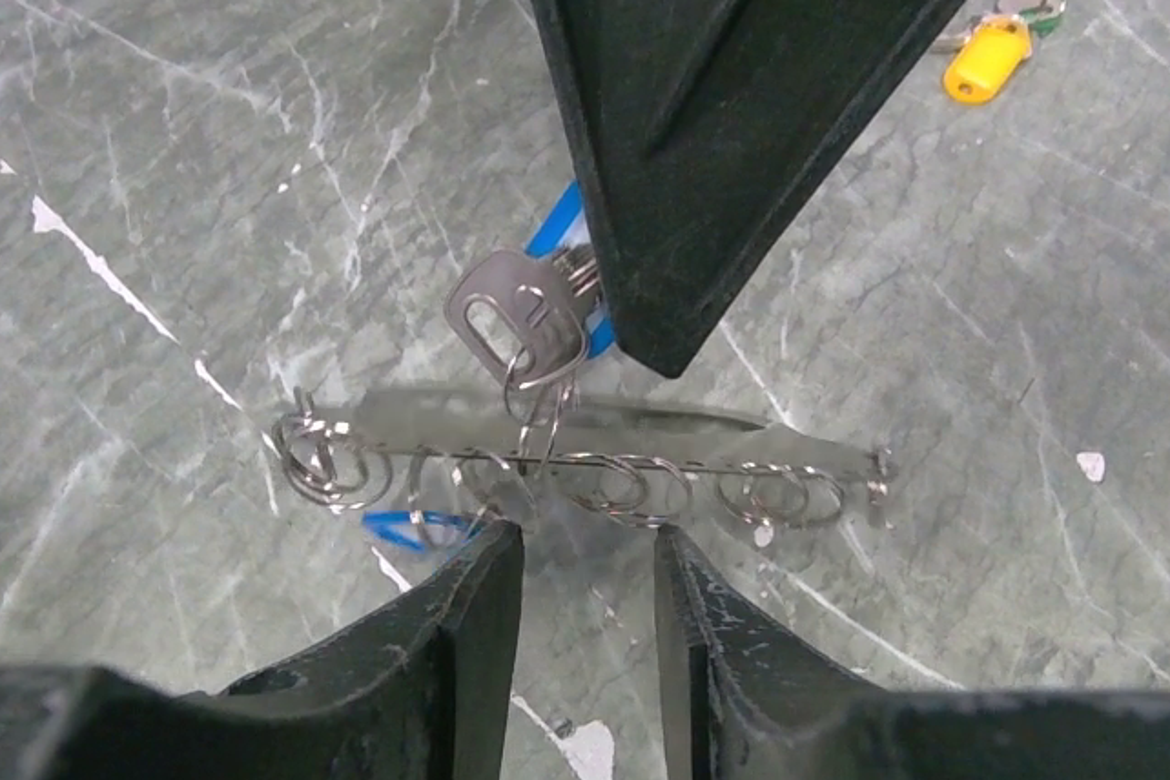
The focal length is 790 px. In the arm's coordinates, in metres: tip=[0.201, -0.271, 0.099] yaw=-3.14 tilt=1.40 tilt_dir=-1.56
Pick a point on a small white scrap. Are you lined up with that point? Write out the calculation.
Small white scrap: pixel (1090, 460)
Where the gripper would land if it went straight down: (601, 650)
Gap right in the picture ≈ 0.152 m
Gap up in the picture ≈ 0.060 m
Picture right, in the arm's axes = (cos(yaw), sin(yaw)) = (cos(-3.14), sin(-3.14)) = (-1.000, -0.002)
Picture up, in the arm's axes = (-sin(yaw), cos(yaw)) = (0.002, -1.000)
Move = gap right · picture right + gap up · picture up = 0.152 · (-1.000, -0.002) + 0.060 · (0.002, -1.000) = (-0.152, -0.060) m
Goal = tip + move = (0.201, -0.271) + (-0.152, -0.060) = (0.049, -0.331) m
Length of the move = √((-0.152)² + (-0.060)²) = 0.163 m
Lined up (within 0.02 m)? 0.163 ≥ 0.02, so no
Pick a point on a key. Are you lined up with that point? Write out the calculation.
Key: pixel (511, 287)
Where the gripper would land if it went straight down: (601, 650)
Gap right in the picture ≈ -0.013 m
Gap up in the picture ≈ 0.032 m
Picture right, in the arm's axes = (cos(yaw), sin(yaw)) = (cos(-3.14), sin(-3.14)) = (-1.000, -0.002)
Picture up, in the arm's axes = (-sin(yaw), cos(yaw)) = (0.002, -1.000)
Move = gap right · picture right + gap up · picture up = -0.013 · (-1.000, -0.002) + 0.032 · (0.002, -1.000) = (0.013, -0.032) m
Goal = tip + move = (0.201, -0.271) + (0.013, -0.032) = (0.214, -0.303) m
Length of the move = √(0.013² + (-0.032)²) = 0.035 m
Lined up (within 0.02 m)? 0.035 ≥ 0.02, so no
